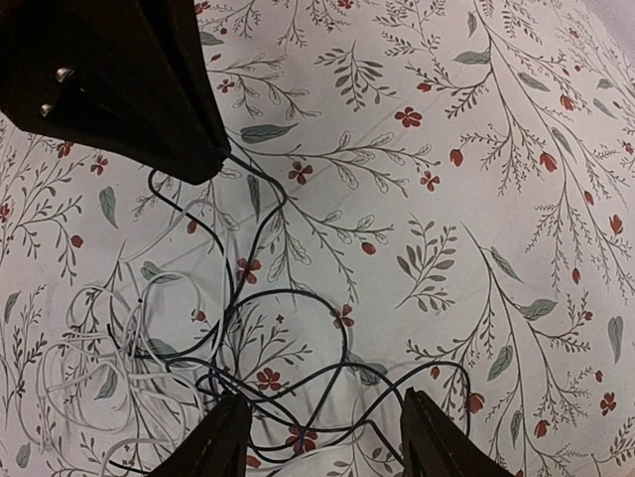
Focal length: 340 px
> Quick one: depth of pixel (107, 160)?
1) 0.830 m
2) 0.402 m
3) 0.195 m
3) 0.195 m
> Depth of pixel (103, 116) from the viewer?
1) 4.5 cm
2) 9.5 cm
2) 9.5 cm
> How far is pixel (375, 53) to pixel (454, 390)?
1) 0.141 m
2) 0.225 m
2) 0.225 m
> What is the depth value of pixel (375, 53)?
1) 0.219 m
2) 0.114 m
1) 0.219 m
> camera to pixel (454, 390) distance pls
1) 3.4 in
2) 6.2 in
2) 6.2 in
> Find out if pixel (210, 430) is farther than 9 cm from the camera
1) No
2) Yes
1) No
